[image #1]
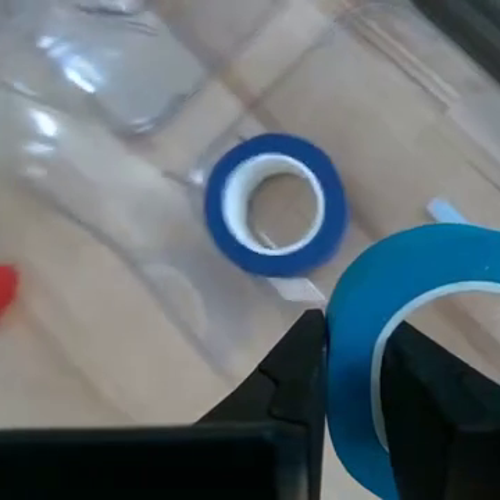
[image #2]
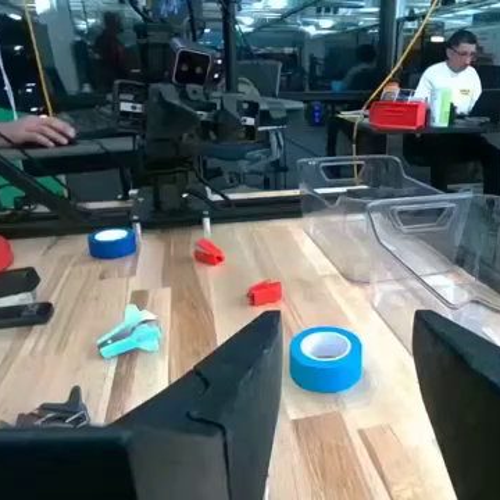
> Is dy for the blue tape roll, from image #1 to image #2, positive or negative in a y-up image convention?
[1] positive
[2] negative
2
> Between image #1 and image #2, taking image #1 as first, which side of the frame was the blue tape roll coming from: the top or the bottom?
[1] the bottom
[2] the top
2
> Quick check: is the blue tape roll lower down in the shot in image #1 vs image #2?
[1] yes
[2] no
2
